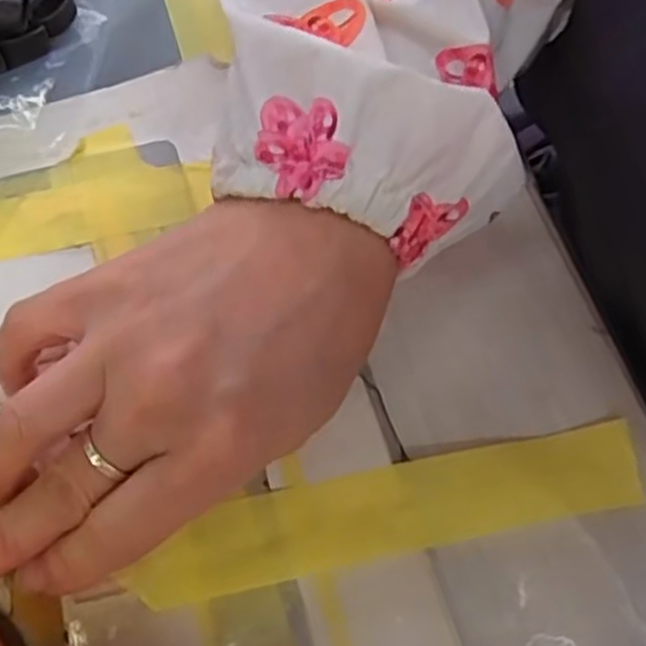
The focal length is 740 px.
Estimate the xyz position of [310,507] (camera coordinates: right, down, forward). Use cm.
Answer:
(-0.5, 5.3, 22.4)

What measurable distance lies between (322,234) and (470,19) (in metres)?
0.076

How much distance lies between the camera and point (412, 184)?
0.193m

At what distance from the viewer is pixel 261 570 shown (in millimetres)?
215

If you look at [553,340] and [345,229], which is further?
[553,340]

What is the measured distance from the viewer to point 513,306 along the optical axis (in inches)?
10.27

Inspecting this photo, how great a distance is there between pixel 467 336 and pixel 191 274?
0.341 ft

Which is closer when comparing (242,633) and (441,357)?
(242,633)

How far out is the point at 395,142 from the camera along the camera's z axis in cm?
18.7

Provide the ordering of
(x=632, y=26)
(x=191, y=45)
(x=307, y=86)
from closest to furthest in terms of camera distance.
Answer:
(x=307, y=86) < (x=632, y=26) < (x=191, y=45)

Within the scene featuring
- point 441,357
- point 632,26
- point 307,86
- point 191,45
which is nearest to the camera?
point 307,86

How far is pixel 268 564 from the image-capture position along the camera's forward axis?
21.6cm

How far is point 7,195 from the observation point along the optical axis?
0.820ft

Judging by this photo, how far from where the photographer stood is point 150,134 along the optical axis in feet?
0.874

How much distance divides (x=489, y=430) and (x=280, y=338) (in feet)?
0.295

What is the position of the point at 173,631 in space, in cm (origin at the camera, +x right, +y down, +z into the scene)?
(-4.2, 8.5, 20.9)

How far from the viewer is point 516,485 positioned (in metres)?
0.234

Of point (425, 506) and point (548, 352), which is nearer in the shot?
point (425, 506)

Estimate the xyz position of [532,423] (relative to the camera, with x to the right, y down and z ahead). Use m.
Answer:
(0.062, 0.030, 0.248)

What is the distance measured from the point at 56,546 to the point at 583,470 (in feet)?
0.503

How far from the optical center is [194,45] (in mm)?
279

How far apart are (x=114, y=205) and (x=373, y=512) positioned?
0.431 feet

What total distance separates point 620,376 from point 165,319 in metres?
0.150
